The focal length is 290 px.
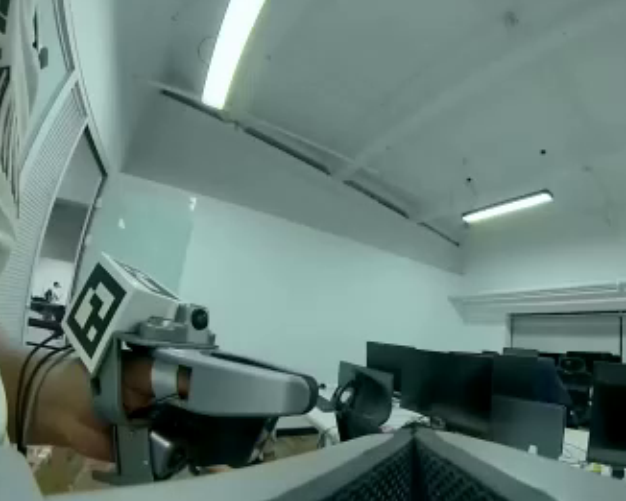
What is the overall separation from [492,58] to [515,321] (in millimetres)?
3884

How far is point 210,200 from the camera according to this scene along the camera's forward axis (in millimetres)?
3381

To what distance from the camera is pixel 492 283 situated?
13.773 ft

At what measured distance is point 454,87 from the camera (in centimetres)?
219.4

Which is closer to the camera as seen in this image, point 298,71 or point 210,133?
point 298,71

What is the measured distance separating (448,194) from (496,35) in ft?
8.445

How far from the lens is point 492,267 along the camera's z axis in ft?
14.034

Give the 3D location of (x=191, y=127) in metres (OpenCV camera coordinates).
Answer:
(-1.481, -1.434, 3.474)

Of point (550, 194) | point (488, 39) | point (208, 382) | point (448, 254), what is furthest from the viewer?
point (448, 254)

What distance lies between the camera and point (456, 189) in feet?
12.646

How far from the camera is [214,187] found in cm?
343.8

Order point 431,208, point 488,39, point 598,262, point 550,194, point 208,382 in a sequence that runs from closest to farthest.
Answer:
point 208,382, point 488,39, point 550,194, point 598,262, point 431,208

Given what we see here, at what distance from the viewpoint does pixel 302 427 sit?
3332mm

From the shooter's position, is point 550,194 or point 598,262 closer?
point 550,194

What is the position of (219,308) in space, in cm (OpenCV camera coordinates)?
(-99.1, 58.0, 312.5)

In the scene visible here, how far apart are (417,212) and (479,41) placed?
9.587ft

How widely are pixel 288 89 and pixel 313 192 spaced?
134.2 cm

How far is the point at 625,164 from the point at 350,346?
4.120m

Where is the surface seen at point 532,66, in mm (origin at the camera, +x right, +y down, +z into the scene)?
(1687, -1664, 1799)

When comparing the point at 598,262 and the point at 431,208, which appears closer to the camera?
the point at 598,262

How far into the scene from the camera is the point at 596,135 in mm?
1998

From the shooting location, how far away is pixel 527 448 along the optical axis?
86.5cm

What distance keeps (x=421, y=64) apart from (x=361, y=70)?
1.870 feet
